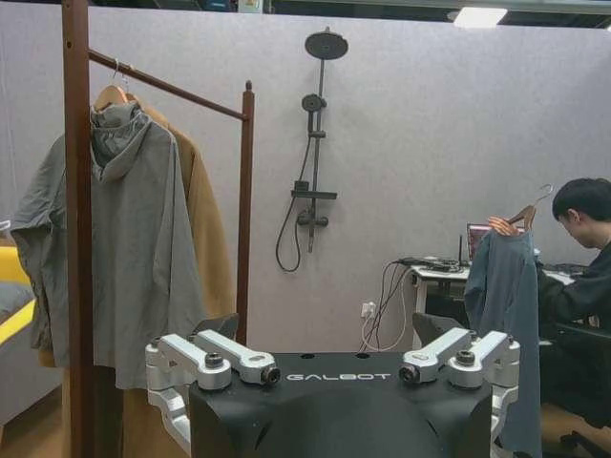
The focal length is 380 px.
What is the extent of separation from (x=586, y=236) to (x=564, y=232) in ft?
3.33

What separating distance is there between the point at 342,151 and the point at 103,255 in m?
1.64

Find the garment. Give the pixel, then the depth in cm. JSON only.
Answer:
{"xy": [502, 306], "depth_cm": 125.3}

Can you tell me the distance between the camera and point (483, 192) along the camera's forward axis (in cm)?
227.6

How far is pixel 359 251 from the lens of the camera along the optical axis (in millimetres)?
2342

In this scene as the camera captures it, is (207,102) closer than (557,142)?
Yes

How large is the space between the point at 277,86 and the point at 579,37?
5.809 ft

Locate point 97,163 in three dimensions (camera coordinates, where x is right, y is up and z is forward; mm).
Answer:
(-502, 168, 892)

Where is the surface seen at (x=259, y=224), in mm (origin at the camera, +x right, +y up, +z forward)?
(-303, 57, 2350)

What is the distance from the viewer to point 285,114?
227.8 centimetres

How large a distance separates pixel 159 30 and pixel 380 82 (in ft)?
4.51

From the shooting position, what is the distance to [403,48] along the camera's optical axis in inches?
87.11

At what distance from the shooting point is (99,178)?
0.88 metres

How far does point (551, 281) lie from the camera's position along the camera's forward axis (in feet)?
4.25

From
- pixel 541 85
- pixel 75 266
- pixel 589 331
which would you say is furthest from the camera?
pixel 541 85

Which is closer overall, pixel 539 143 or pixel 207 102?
pixel 207 102

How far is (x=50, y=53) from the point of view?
7.722 feet

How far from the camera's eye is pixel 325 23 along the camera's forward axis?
2.20 meters
